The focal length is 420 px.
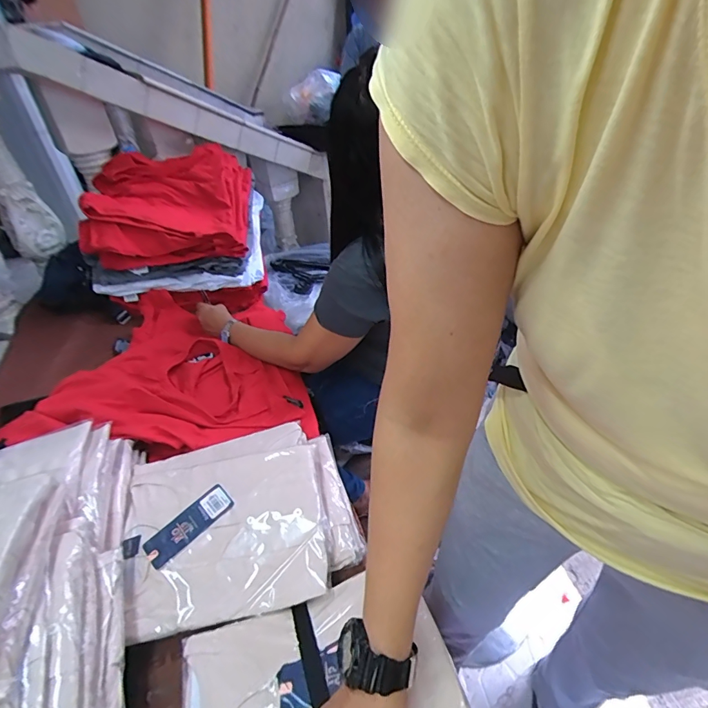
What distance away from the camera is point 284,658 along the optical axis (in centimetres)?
45.4

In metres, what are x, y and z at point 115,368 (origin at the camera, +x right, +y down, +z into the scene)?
(-0.493, 0.030, 0.856)

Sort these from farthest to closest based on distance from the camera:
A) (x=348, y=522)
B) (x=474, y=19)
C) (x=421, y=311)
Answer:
(x=348, y=522) → (x=421, y=311) → (x=474, y=19)

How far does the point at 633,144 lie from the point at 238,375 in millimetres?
802

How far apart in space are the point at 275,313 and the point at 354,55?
1249mm

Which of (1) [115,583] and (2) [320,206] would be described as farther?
(2) [320,206]

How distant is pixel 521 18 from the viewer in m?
0.16

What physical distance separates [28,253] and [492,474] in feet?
4.38

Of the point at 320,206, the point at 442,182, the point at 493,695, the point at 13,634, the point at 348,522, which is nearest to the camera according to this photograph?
the point at 442,182

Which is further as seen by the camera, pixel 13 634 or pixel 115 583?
pixel 115 583

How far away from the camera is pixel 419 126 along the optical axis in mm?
199

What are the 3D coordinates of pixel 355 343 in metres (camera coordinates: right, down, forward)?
(0.003, -0.021, 0.813)

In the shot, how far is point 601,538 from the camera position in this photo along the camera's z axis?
39.9cm

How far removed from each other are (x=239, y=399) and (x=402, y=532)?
540mm

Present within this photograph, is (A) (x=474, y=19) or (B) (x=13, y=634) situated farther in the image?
(B) (x=13, y=634)

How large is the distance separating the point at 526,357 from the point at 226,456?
475 mm

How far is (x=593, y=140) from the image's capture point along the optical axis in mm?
180

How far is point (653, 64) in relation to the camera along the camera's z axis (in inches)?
6.04

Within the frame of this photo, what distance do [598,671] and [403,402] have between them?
1.975ft

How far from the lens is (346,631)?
1.267 feet

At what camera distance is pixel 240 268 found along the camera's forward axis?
3.536 feet

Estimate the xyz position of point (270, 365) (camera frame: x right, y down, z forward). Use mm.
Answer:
(-183, 25, 912)

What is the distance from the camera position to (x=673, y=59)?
14.9 cm
